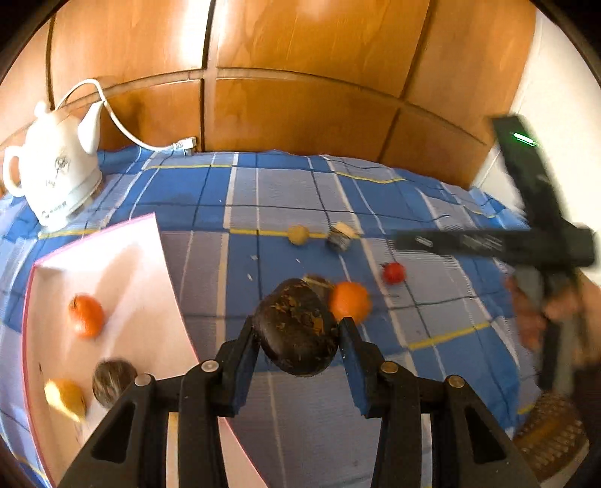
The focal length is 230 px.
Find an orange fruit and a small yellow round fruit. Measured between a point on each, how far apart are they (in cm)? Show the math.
Orange fruit: pixel (350, 302), depth ≈ 19.3 cm
Small yellow round fruit: pixel (298, 235), depth ≈ 25.9 cm
Difference in the image plane ≈ 7.9 cm
Depth difference = 25.9 − 19.3 = 6.6 cm
Distance = √(difference in the image plane² + depth difference²) = √(7.9² + 6.6²) = 10.3 cm
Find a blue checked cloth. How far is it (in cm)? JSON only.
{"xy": [286, 195], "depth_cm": 32.5}
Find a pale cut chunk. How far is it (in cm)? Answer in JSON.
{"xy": [343, 229], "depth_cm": 26.0}
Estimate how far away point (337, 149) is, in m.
0.451
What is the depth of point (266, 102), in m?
0.349
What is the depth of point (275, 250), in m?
0.257
